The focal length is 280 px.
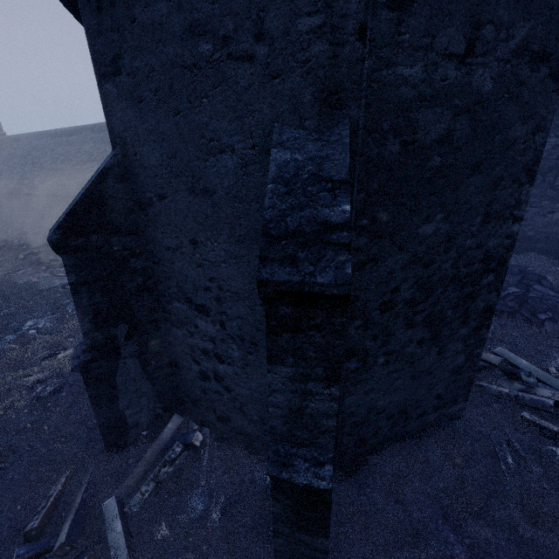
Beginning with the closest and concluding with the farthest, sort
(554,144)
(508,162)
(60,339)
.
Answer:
1. (508,162)
2. (60,339)
3. (554,144)

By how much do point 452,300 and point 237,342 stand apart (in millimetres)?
3125

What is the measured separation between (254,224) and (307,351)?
1.56 meters

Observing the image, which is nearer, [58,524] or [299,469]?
[299,469]

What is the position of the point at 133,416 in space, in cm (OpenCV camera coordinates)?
(-250, 233, 477)

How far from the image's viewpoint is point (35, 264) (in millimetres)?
14945

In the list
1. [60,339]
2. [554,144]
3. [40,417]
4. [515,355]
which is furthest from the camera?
[554,144]

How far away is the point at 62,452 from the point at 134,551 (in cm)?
235

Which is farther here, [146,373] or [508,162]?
[146,373]

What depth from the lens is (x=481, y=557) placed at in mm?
3670

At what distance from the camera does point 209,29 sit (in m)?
2.60

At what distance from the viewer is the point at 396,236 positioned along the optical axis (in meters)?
3.19

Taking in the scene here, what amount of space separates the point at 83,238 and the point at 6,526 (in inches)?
160

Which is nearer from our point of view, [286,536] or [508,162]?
[286,536]

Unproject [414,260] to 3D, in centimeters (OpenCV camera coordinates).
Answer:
(166, -23, 343)

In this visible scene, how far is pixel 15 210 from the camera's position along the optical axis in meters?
29.0

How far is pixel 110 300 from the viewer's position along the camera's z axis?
4016mm

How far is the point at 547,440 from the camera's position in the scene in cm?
487

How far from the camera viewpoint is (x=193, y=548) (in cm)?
363

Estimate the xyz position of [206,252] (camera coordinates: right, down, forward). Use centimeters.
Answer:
(-94, -34, 362)

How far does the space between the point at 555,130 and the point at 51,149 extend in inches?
1596

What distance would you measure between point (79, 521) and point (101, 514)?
0.26m

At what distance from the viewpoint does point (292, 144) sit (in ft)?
8.15
